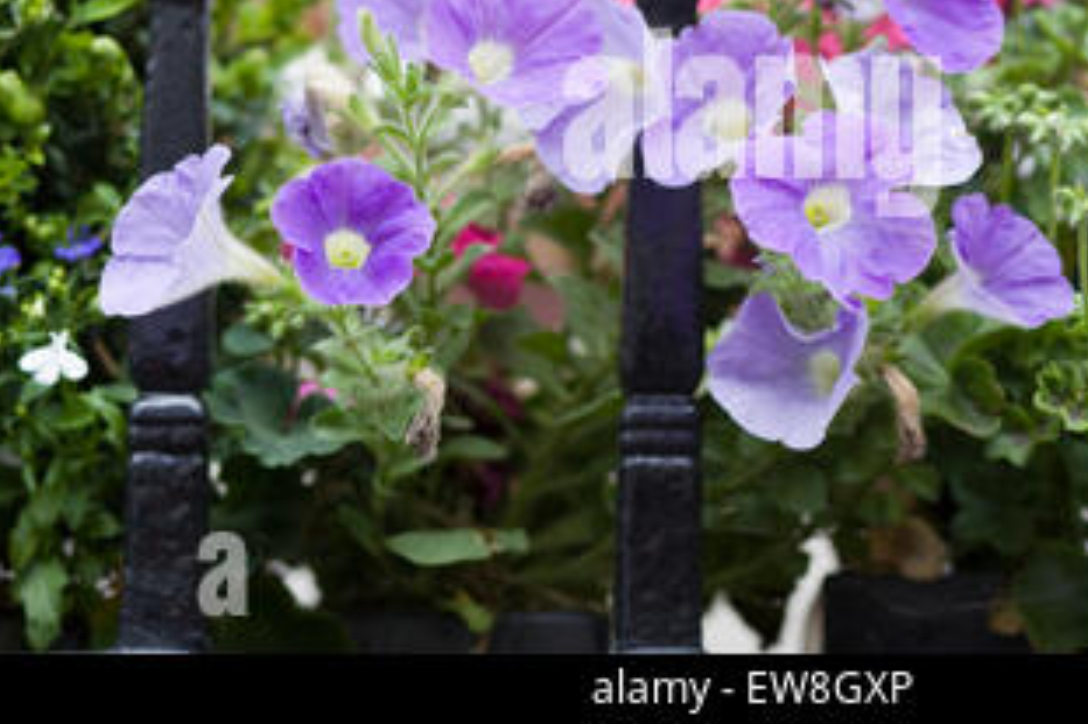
From where this photo was taken, how far away is the black metal post at (169, 355)? Tell me briefly.
Depth: 90.0 cm.
Depth estimate for the fence spike at (659, 393), please. Tell me briefly.
Maybe 89.9 cm.
